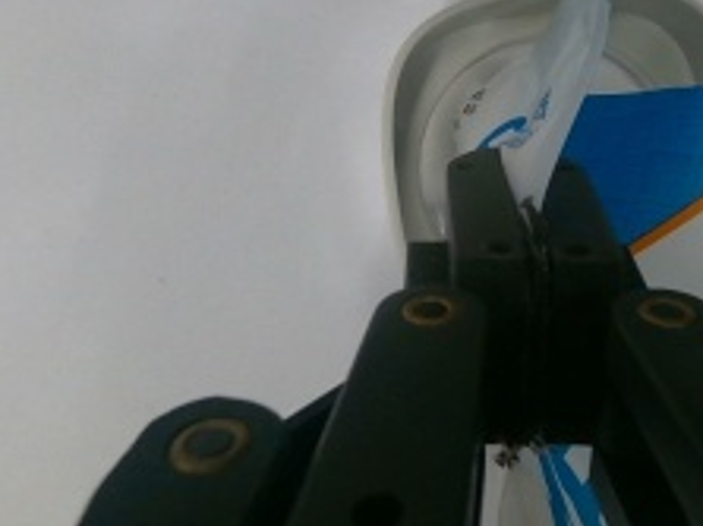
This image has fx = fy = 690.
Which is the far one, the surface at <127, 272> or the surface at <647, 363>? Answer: surface at <127, 272>
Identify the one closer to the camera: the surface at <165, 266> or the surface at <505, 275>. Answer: surface at <505, 275>
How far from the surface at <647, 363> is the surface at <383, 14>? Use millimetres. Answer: 188
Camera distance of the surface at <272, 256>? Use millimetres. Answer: 242
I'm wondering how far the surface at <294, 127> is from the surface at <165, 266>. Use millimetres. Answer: 64
